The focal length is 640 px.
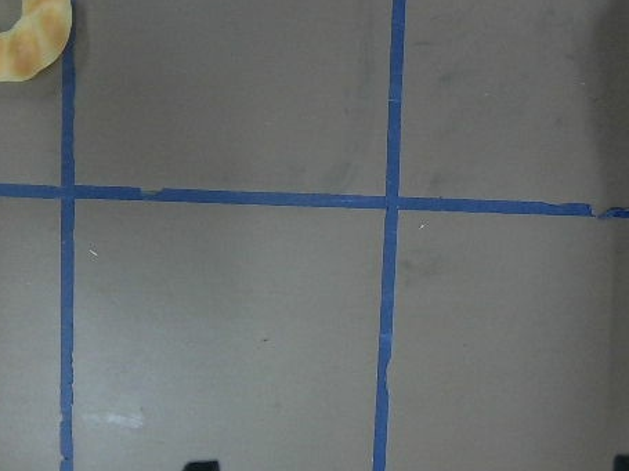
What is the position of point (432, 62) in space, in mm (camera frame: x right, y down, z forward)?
(88, -130, 475)

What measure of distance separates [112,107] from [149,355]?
19.2 centimetres

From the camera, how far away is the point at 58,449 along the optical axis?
0.520 meters

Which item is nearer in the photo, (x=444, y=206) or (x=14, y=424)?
(x=444, y=206)

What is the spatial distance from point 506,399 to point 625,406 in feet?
0.313

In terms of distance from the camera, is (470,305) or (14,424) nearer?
(470,305)

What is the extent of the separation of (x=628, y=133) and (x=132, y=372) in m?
0.425

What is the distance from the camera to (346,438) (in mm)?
504

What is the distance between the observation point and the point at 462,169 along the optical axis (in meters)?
0.480

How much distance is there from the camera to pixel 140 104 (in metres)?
0.492

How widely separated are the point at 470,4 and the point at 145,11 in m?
0.241

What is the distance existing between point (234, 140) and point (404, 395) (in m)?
0.237

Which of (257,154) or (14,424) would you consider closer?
(257,154)

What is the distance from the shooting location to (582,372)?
487mm

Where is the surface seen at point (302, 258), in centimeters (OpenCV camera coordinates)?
(-0.9, 1.8, 49.4)

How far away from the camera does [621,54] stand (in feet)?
1.525

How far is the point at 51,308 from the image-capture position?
510 mm

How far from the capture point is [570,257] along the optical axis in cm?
48.0

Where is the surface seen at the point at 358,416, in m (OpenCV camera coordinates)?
(0.035, 0.143, 0.502)

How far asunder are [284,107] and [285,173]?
5.0cm

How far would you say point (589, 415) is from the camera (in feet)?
1.605
